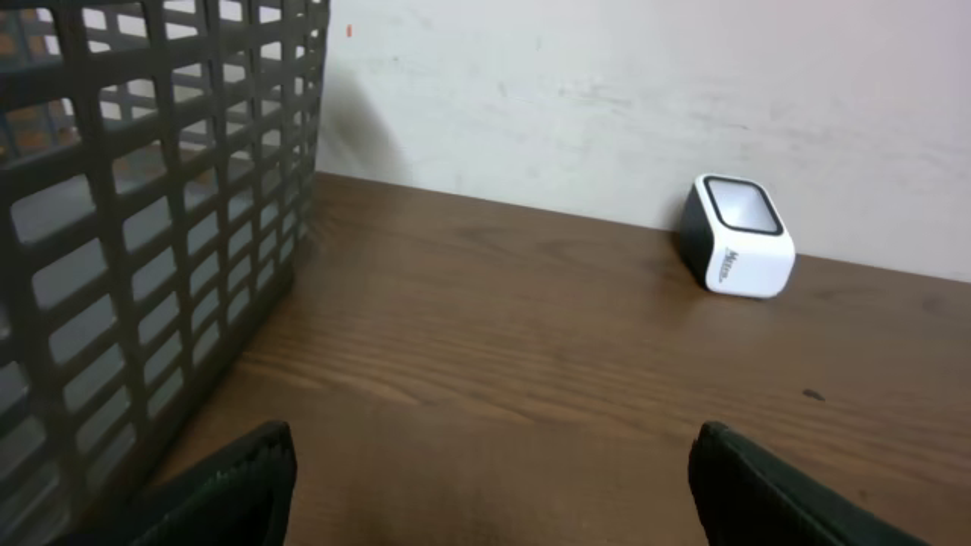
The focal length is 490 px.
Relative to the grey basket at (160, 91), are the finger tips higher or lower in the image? In the image, the finger tips appear lower than the grey basket at (160, 91).
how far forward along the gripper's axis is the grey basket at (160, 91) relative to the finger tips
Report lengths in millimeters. For the fingertips to be even with the grey basket, the arm must advance 116 mm.
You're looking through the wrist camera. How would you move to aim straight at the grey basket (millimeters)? In the plane normal to the approach direction, the tool must move to align with the grey basket by 118 mm left and 54 mm up.
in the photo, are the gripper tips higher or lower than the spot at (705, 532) The gripper tips are higher in the photo.
